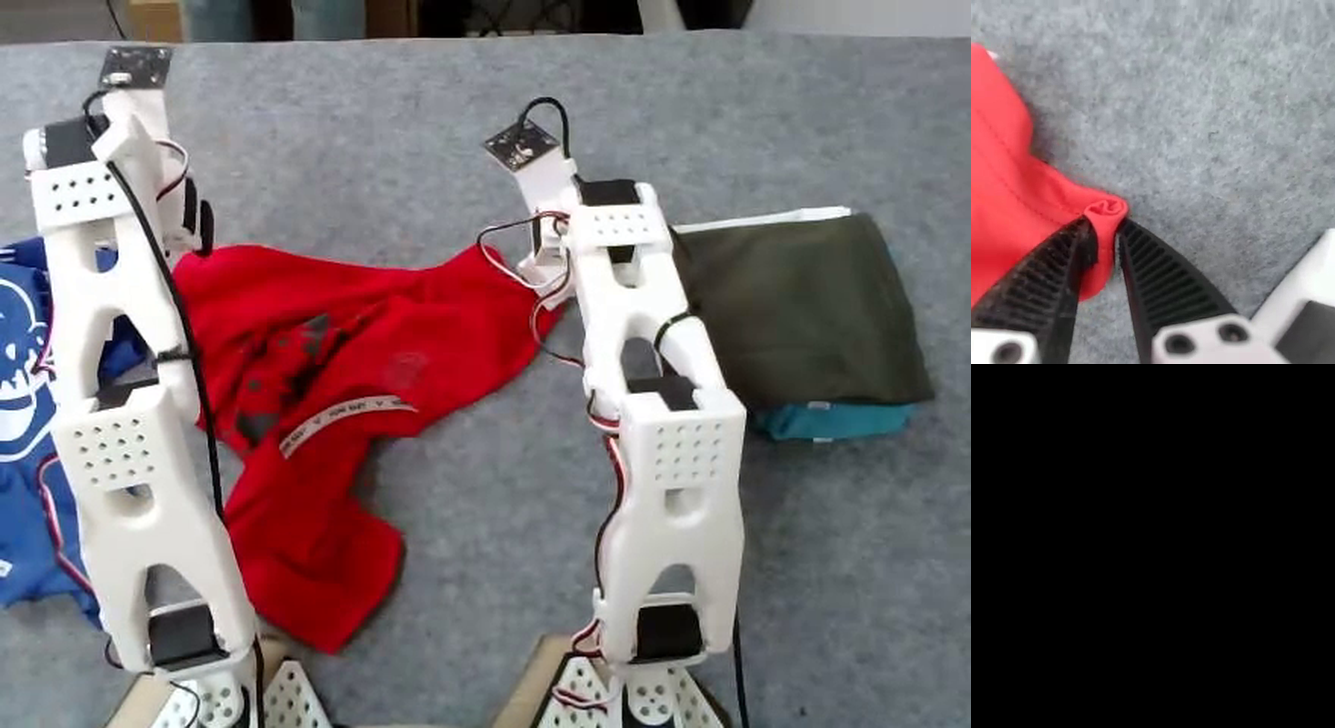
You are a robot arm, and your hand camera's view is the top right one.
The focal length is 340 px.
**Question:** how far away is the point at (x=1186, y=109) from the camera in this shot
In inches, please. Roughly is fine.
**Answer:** 4

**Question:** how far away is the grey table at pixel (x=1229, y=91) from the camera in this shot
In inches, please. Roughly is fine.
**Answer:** 4

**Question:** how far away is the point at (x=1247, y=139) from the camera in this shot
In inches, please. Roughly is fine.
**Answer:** 5

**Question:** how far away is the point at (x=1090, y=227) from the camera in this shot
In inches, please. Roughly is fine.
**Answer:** 4

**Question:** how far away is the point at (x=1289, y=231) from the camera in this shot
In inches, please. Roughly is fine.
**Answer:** 5

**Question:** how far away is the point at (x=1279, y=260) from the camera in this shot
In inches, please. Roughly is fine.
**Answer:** 5

